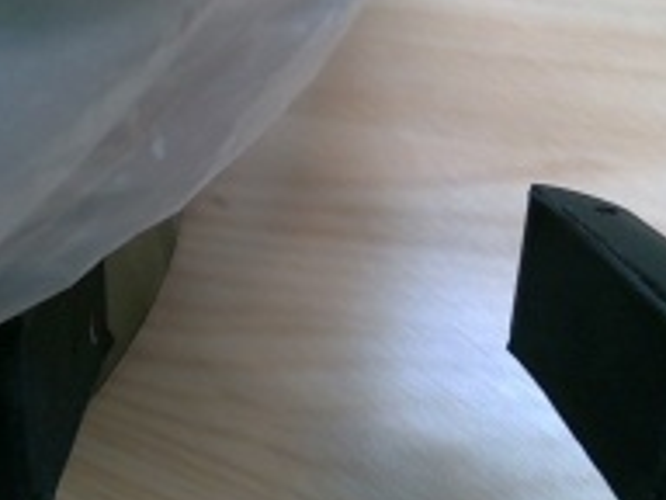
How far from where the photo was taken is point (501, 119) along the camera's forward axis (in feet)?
0.58

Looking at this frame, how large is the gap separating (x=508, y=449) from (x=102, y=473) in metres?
0.07

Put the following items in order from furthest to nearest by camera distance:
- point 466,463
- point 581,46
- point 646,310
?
point 581,46 → point 466,463 → point 646,310

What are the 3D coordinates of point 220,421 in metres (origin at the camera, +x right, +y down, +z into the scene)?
(-0.022, 0.032, 0.144)

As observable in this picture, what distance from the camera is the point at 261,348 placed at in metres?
0.15

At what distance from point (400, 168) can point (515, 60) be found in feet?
0.14

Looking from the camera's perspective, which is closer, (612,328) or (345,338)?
(612,328)

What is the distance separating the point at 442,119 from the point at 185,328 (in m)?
0.07

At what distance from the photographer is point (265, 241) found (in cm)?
16.2

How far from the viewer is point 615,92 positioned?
18.0 cm

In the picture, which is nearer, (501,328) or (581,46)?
(501,328)

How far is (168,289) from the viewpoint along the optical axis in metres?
0.16

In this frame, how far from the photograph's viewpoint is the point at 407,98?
0.18 m

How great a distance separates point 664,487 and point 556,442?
0.07 meters

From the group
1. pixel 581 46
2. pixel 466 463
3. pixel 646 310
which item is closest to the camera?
pixel 646 310

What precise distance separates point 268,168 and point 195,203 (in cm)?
1.8

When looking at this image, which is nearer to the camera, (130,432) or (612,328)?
(612,328)

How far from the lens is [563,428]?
14.5cm

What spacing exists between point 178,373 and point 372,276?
0.04m

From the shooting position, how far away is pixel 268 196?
167 millimetres

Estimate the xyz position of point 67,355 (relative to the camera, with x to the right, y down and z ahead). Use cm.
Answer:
(-2.8, 1.1, 7.9)

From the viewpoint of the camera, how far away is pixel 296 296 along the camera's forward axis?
156 mm

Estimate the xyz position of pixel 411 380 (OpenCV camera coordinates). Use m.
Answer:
(0.014, 0.024, 0.149)
